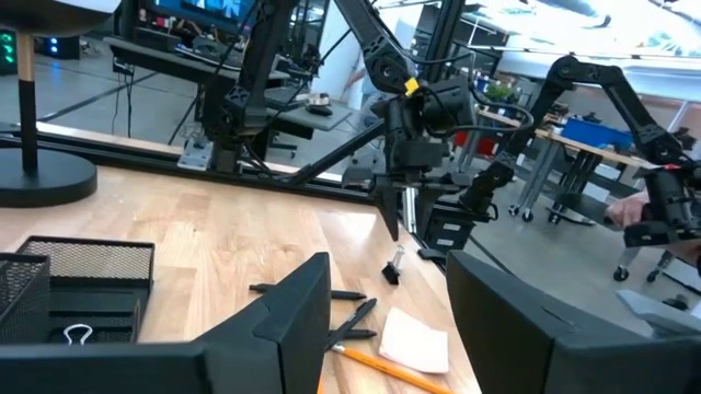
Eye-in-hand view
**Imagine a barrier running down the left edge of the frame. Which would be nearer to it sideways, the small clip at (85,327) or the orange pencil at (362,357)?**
The small clip.

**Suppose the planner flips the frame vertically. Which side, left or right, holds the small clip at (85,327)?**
Left.

